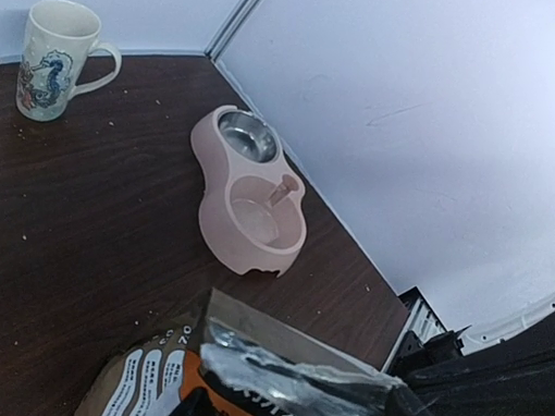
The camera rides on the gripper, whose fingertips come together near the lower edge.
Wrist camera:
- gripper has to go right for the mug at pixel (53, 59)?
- Nope
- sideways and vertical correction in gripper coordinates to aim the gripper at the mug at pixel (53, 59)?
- Shift 10.9 in left and 4.5 in up.
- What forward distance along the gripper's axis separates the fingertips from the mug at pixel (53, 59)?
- 11.8 in in the pointing direction.
